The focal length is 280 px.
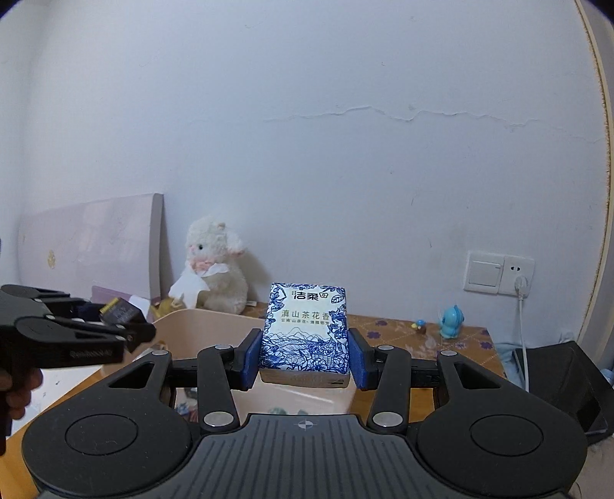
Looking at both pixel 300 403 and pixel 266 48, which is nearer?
pixel 300 403

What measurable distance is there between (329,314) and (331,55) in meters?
0.605

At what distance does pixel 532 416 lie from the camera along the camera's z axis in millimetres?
47

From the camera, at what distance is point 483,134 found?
458 mm

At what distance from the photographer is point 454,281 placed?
572mm

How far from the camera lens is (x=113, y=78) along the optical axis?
0.666m

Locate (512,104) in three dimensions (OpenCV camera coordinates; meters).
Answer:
(0.435, -0.350, 0.412)

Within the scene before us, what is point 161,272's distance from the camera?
0.803m

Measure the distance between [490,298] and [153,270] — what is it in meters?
0.869

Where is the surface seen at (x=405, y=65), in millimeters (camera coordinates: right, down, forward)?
(207, -427, 460)

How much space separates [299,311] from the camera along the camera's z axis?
5.82 inches

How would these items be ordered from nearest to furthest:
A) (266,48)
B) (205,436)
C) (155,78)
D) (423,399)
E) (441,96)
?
(205,436) < (423,399) < (441,96) < (266,48) < (155,78)

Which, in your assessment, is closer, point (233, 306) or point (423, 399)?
point (423, 399)

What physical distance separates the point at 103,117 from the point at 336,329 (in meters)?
1.103

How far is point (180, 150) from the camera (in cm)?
67.0

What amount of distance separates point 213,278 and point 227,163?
284 millimetres

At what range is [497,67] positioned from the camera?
0.392 meters

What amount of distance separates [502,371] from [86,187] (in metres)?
1.379

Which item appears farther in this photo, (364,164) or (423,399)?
(364,164)

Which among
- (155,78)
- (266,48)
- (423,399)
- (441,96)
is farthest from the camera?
(155,78)

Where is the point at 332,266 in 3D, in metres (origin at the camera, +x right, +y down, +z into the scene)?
(0.058, -0.011, 0.648)

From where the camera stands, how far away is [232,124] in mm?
610

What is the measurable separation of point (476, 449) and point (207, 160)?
74.5cm
